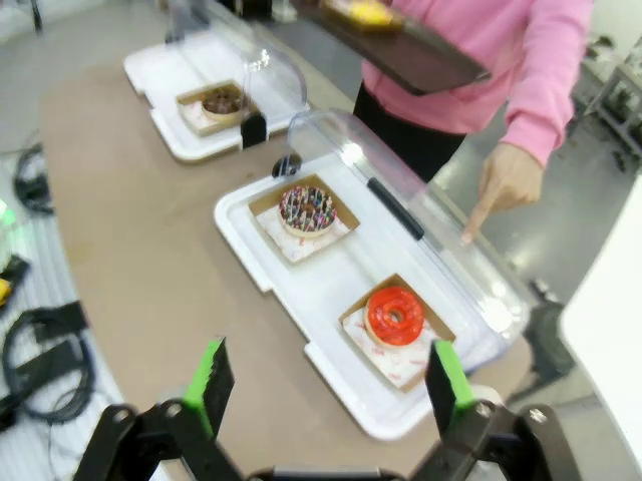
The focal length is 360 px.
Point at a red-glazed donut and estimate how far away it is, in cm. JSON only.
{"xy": [393, 315], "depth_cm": 53.6}
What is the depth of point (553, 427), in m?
0.084
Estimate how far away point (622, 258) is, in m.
0.779
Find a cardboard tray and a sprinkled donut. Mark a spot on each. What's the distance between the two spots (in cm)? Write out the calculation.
Cardboard tray: pixel (271, 199), depth ≈ 60.2 cm
Sprinkled donut: pixel (306, 209), depth ≈ 58.5 cm
Difference in the image plane ≈ 6.3 cm
Depth difference = 60.2 − 58.5 = 1.7 cm
Straight-line distance = √(difference in the image plane² + depth difference²) = √(6.3² + 1.7²) = 6.5 cm
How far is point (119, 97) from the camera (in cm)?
70.9
